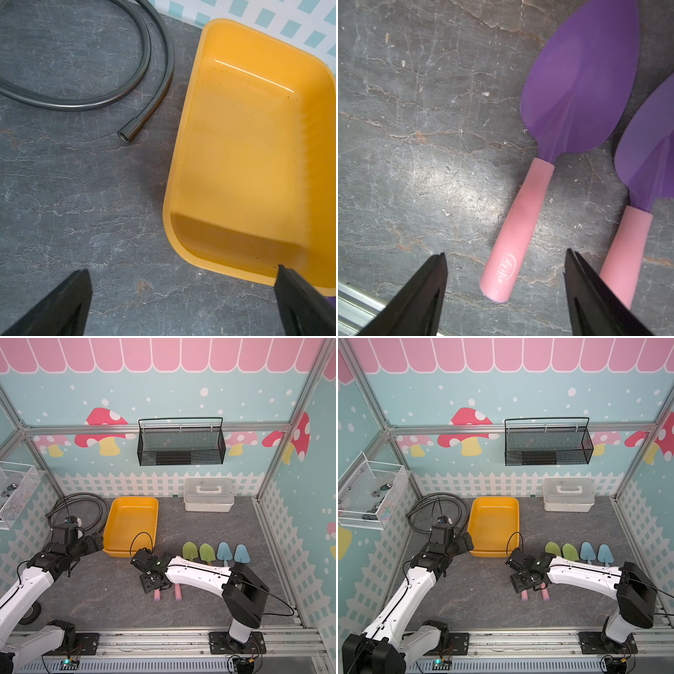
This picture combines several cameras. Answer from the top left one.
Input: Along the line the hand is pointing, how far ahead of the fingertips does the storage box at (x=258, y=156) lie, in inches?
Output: About 10 in
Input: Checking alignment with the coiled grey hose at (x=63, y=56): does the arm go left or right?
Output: Left
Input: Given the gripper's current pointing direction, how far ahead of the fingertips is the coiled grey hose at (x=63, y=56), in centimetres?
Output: About 29 cm
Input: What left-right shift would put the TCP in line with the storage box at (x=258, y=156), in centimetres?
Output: Right: 13 cm
